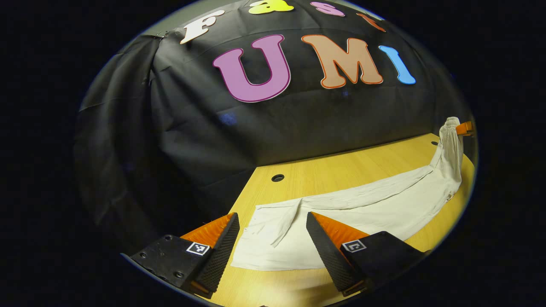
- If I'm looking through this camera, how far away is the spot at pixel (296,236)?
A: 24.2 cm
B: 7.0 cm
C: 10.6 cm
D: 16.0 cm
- A
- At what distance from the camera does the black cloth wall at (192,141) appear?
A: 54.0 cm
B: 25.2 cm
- A
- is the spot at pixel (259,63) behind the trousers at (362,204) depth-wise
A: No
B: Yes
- B
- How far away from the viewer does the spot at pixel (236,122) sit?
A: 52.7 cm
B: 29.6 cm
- A
